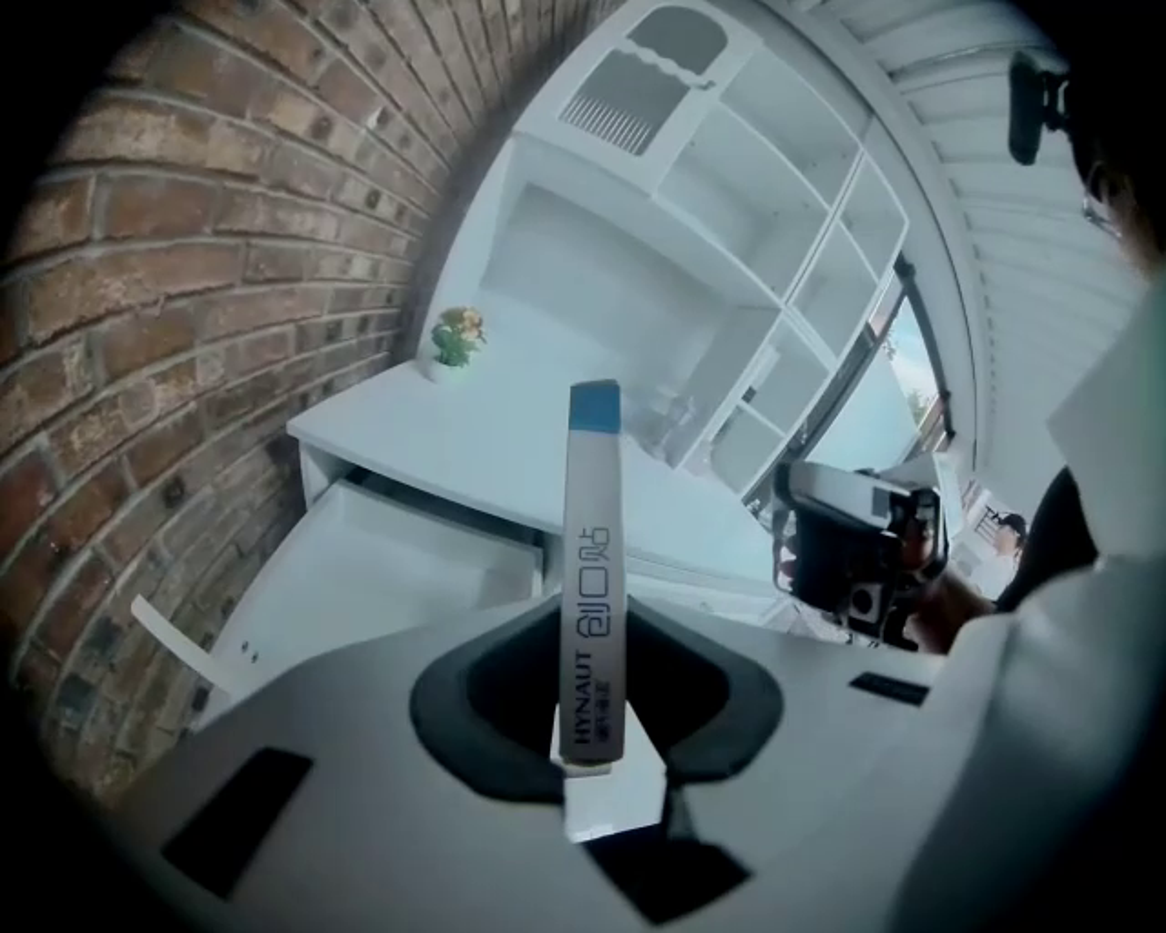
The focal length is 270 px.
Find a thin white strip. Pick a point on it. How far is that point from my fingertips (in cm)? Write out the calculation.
Where the fingertips would meet: at (603, 591), depth ≈ 11.0 cm
Thin white strip: at (594, 547), depth ≈ 9.5 cm
Forward = object depth - fingertip depth = 9.5 - 11.0 = -1.5 cm
Right of the fingertips ≈ -0.4 cm
Down from the fingertips ≈ -2.4 cm
Straight-line distance = √(forward² + right² + down²) = √((-1.5)² + (-0.4)² + (-2.4)²) = 2.9 cm
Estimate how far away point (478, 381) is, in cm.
55.8
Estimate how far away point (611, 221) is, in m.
0.58
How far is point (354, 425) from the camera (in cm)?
28.1
